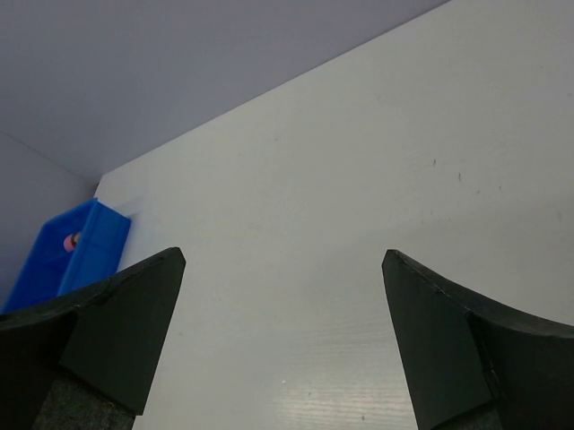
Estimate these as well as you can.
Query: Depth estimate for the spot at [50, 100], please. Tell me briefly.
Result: From the viewpoint of this photo, the spot at [50, 100] is 72.6 centimeters away.
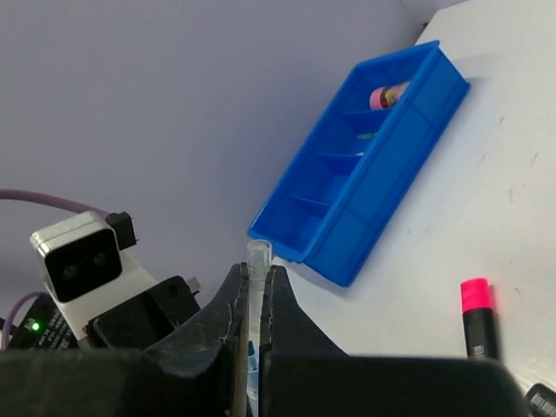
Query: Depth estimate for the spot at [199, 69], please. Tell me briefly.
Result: From the viewpoint of this photo, the spot at [199, 69] is 70.8 centimeters away.
